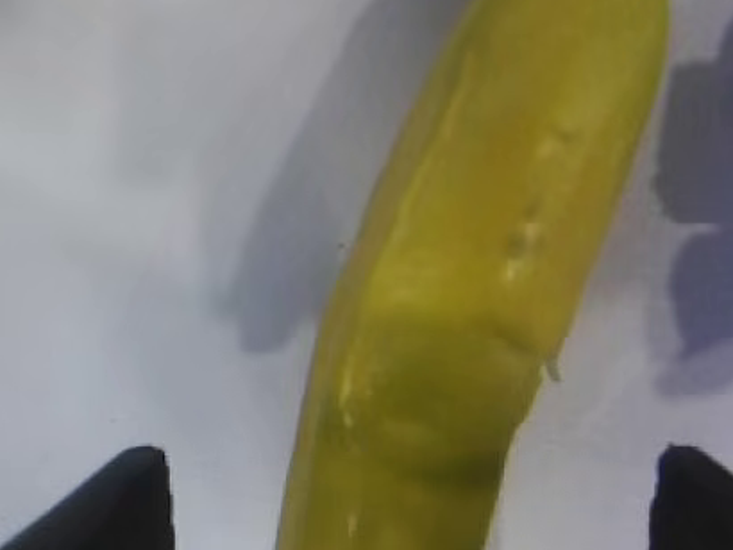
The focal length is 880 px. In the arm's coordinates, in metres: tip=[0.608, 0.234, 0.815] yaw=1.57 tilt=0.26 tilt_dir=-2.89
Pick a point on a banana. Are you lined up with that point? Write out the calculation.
Banana: at (451, 309)
Spot straight below the gripper: (411, 506)
Offset right in the image ≈ 0.005 m
Offset up in the image ≈ 0.028 m
Image right, in the arm's axes = (cos(yaw), sin(yaw)) = (cos(1.57), sin(1.57)) = (0.001, 1.000)
Image up, in the arm's axes = (-sin(yaw), cos(yaw)) = (-1.000, 0.001)
Move = offset right · image right + offset up · image up = 0.005 · (0.001, 1.000) + 0.028 · (-1.000, 0.001) = (-0.028, 0.005) m
New position = tip + move = (0.608, 0.234) + (-0.028, 0.005) = (0.580, 0.239) m
Length of the move = √((-0.028)² + 0.005²) = 0.028 m
Lined up (within 0.02 m)? 0.028 ≥ 0.02, so no
